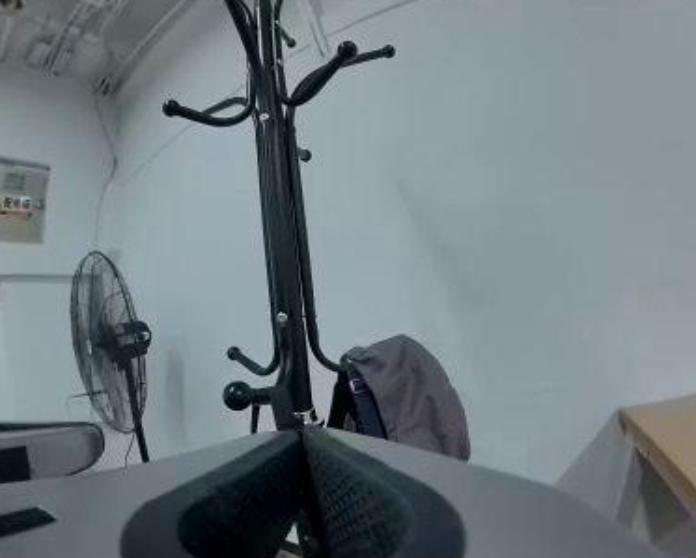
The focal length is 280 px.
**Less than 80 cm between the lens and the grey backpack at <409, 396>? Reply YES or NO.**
YES

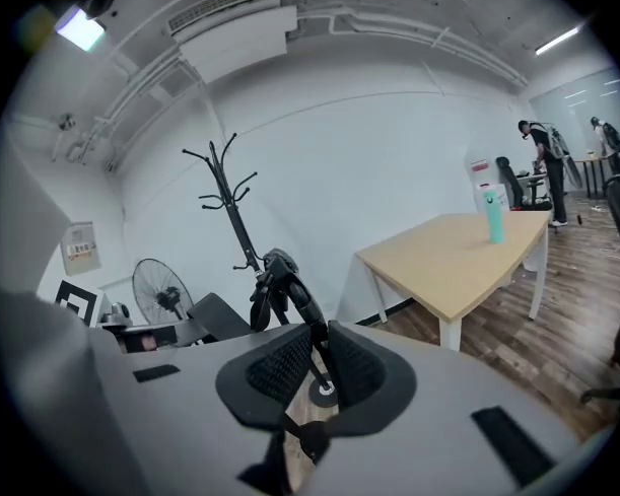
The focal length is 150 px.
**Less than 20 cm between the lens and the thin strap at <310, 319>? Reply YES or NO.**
YES

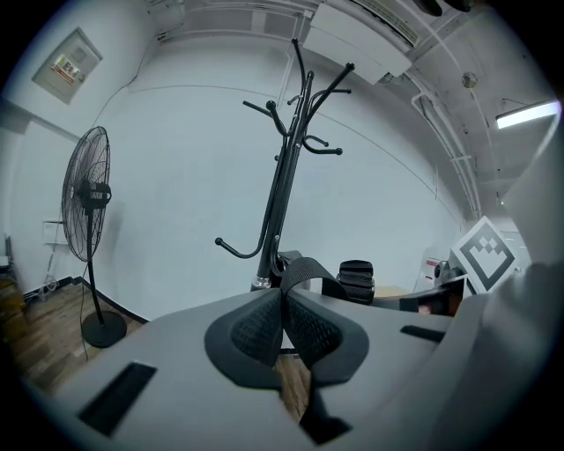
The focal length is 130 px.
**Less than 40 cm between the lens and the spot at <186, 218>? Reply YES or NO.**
NO

